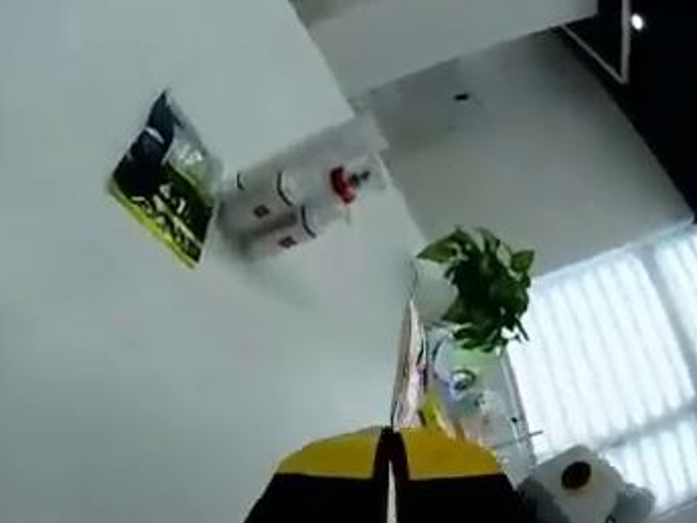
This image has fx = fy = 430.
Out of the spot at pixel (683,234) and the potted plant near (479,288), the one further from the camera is the spot at pixel (683,234).
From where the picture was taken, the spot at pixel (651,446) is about 188 centimeters away.
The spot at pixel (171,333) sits 32 centimeters from the camera.
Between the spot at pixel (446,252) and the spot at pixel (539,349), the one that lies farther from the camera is the spot at pixel (539,349).
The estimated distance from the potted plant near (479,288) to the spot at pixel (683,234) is 225 centimeters.
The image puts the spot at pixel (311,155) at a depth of 41 centimeters.
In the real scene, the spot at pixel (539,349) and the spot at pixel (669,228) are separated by 125 centimeters, point to point.
